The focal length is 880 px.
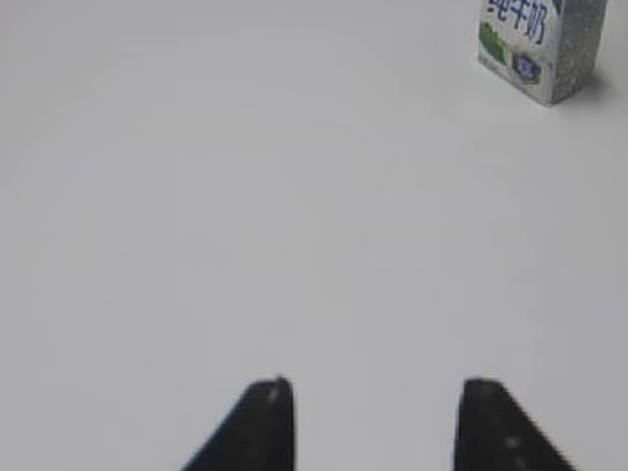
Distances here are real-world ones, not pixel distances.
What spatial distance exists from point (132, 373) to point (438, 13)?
31.5 cm

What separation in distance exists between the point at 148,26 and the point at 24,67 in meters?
0.084

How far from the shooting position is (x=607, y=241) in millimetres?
440

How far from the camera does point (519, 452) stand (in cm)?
9.6

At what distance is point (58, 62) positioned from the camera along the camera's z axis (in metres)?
0.583

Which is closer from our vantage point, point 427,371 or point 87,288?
point 427,371

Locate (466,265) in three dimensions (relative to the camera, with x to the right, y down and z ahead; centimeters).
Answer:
(7.7, 1.5, 43.8)

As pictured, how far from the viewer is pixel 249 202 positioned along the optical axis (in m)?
0.482

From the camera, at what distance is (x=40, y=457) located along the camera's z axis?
0.391 m

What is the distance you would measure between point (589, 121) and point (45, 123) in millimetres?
322

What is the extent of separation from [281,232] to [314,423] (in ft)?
0.375

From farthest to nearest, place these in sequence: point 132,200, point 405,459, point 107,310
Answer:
point 132,200, point 107,310, point 405,459

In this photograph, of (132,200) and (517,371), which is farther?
(132,200)

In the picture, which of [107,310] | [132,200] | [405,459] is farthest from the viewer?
[132,200]

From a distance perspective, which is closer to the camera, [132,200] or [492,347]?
[492,347]

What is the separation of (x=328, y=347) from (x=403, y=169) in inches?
4.85

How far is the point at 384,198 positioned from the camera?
475mm

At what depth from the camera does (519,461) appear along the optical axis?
93mm

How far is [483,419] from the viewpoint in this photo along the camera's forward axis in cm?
10.4

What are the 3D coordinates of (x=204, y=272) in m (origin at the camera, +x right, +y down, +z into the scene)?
(-0.056, 0.019, 0.452)

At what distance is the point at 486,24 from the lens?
1.689 feet

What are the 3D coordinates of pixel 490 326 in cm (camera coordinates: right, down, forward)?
(8.3, 4.3, 41.3)

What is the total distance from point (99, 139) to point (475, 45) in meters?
0.239
